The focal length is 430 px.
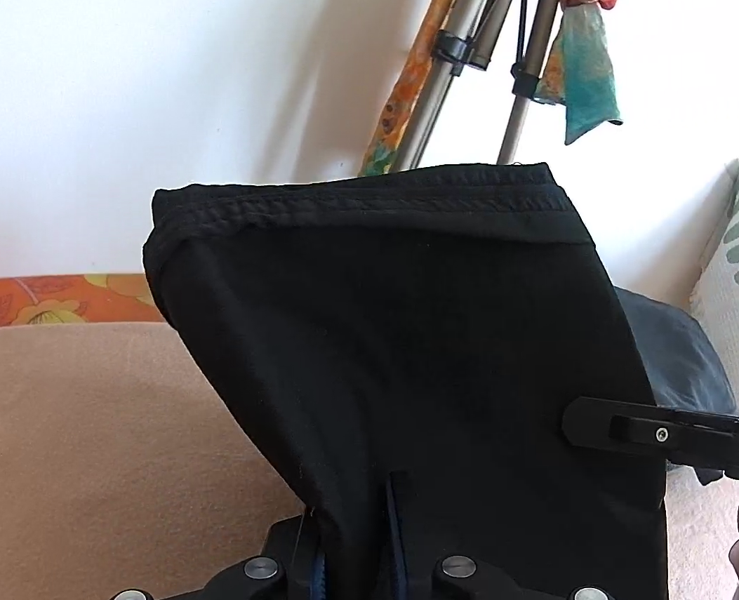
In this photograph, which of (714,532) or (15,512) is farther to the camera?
(714,532)

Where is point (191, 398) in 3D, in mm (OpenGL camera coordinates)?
(-121, -64, -271)

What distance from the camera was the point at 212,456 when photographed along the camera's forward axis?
239 mm

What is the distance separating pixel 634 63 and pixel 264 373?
541 millimetres

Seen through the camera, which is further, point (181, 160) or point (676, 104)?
point (676, 104)

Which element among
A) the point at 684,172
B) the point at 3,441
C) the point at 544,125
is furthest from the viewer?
the point at 684,172

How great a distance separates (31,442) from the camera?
0.657ft

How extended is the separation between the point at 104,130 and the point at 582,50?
371mm

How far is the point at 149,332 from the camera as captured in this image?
0.31m

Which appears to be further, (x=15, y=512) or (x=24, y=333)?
(x=24, y=333)

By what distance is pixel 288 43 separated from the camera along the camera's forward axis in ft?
1.01

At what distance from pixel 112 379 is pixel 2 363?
0.327 ft

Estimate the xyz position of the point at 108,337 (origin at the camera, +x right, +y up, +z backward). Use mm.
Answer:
(-204, -22, -295)

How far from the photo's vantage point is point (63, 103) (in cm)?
26.3

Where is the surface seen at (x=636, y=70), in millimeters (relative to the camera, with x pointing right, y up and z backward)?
(312, 291, -394)

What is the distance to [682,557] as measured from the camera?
0.847 feet

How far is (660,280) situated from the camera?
651mm

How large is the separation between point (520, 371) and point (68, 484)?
9.62 inches

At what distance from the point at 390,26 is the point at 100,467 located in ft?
1.29

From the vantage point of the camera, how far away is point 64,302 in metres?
0.32

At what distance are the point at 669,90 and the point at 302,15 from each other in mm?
457

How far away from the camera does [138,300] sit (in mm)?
352

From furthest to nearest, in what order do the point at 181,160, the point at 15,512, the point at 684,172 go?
the point at 684,172, the point at 181,160, the point at 15,512
